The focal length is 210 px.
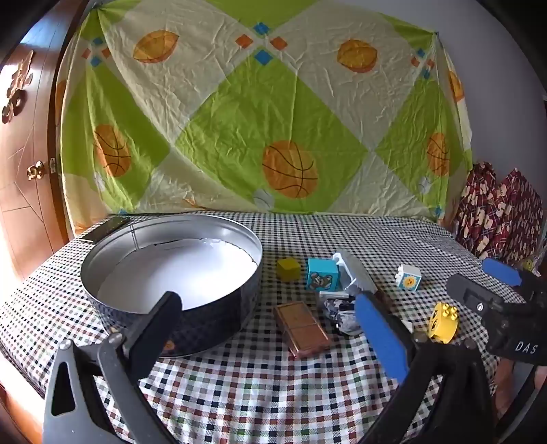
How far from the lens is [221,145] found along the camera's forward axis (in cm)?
48.5

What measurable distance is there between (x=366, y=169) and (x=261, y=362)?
0.563m

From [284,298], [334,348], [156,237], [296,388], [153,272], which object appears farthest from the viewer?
[156,237]

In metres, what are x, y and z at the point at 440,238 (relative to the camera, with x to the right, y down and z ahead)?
(0.556, 0.016, 0.503)

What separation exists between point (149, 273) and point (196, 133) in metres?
0.359

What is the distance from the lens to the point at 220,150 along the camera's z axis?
0.491m

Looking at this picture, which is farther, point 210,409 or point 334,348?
point 334,348

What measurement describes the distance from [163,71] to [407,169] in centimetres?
76.9

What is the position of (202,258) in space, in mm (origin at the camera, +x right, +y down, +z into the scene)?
(-113, 44, 350)

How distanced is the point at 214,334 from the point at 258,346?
0.167ft

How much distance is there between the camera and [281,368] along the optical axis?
18.0 cm

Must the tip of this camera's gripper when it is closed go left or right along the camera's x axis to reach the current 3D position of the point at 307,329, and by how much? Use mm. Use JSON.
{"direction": "right", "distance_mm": 44}

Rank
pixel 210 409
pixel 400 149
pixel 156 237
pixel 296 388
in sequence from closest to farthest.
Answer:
pixel 210 409 → pixel 296 388 → pixel 156 237 → pixel 400 149

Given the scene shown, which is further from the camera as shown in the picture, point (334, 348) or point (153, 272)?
point (153, 272)

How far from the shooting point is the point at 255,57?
0.385 m

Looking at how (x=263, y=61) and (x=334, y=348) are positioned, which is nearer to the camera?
(x=334, y=348)

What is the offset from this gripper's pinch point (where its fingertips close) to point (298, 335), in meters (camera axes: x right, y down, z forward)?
(0.033, 0.075, 0.074)

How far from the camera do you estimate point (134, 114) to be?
0.419 metres

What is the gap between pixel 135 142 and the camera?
45.1 cm

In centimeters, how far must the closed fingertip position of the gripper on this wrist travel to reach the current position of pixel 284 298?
16.4

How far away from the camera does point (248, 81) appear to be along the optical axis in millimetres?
414

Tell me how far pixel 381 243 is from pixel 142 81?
75.6 centimetres

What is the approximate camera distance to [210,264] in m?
0.337

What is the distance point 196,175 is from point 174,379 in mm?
493

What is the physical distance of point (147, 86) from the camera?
380 mm

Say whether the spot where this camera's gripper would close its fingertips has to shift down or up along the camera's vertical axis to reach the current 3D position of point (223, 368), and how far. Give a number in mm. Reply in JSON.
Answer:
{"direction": "down", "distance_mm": 101}

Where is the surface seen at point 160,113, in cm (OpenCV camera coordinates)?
(-27.8, -31.3, 42.5)
